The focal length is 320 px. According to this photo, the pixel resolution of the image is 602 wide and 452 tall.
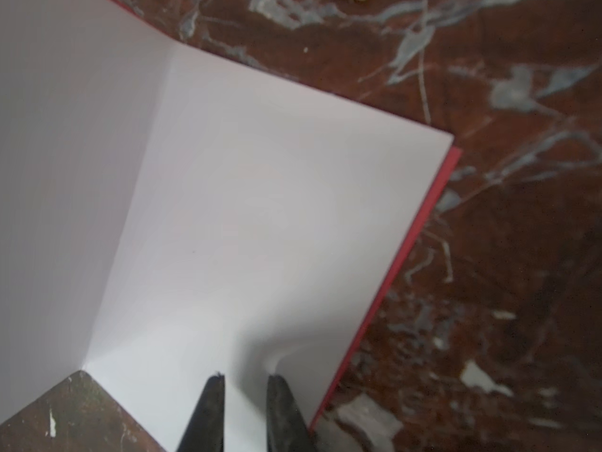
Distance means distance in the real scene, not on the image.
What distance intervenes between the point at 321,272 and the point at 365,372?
0.027 m

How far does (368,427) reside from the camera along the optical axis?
9.2 centimetres

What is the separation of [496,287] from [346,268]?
32mm

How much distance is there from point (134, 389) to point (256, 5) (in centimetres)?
13.2

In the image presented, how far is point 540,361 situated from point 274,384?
6.0cm

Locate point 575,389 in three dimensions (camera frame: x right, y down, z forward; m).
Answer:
(0.055, 0.031, 0.079)

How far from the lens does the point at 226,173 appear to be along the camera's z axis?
9.2cm

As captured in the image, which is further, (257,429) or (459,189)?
(257,429)

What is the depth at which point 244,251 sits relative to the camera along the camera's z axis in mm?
93

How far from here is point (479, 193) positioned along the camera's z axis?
8.0 cm

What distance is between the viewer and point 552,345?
79 millimetres

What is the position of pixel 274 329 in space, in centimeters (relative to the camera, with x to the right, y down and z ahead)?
(-0.8, 2.8, 9.4)

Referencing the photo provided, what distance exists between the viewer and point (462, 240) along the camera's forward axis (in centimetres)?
8.1

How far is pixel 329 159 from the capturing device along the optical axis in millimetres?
84

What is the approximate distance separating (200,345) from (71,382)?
79 mm

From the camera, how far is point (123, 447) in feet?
0.403

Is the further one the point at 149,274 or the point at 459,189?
the point at 149,274

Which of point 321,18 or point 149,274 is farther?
point 149,274

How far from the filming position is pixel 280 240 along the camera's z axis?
0.294 ft

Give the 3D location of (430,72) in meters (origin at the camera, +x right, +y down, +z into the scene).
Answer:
(0.029, -0.033, 0.079)
